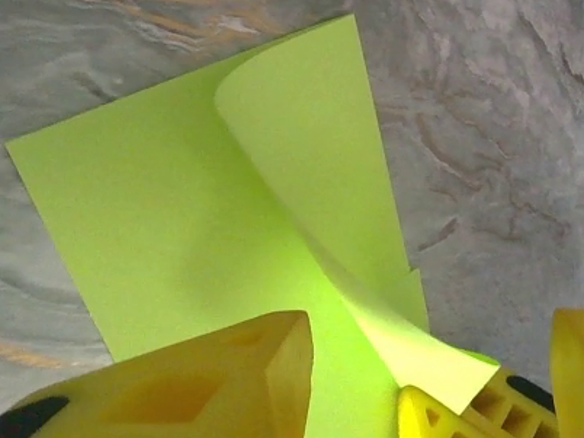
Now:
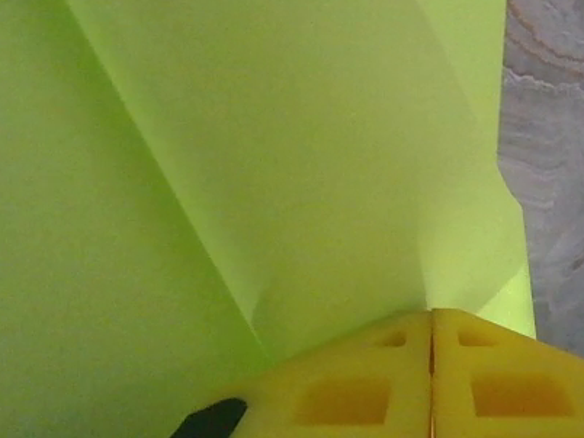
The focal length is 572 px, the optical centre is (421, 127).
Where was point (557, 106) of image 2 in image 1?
[384, 138]
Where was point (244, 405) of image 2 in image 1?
on the gripper
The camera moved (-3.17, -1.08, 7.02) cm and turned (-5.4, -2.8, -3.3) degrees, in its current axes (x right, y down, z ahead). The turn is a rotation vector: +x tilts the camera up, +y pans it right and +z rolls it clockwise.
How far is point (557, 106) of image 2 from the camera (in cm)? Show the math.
In image 1: (384, 138)
Lens distortion: small
Without the rotation = (384, 138) rotated by (5.4, 2.8, 3.3) degrees = (413, 83)
Shift in x = 413 - 557 = -144 px
Pixels from centre = 413 - 421 = -8 px
Depth = (focal length * move right - pixels from centre * move ahead) / shift = (572 * (-3.17) - (-8) * 7.02) / (-144) = (-1813.24 - (-56.16)) / (-144) = -1757.08 / (-144) = 12.2 cm
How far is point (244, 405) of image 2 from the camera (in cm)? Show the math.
In image 1: it moves with the camera, so can't triangulate
Estimated depth ~ 6.3 cm
